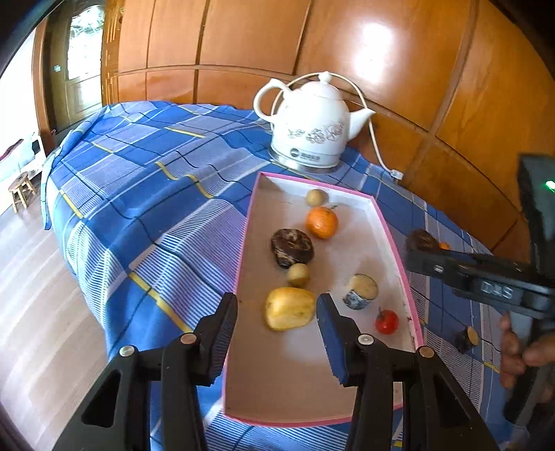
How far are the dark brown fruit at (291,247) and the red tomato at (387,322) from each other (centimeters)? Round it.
approx. 13 cm
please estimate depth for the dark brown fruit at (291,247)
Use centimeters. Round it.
approx. 22 cm
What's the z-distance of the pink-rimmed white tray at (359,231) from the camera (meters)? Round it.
approx. 0.30 m
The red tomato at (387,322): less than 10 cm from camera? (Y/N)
N
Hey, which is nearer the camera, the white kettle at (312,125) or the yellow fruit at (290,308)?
the yellow fruit
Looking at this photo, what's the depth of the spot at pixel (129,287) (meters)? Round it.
approx. 0.18 m
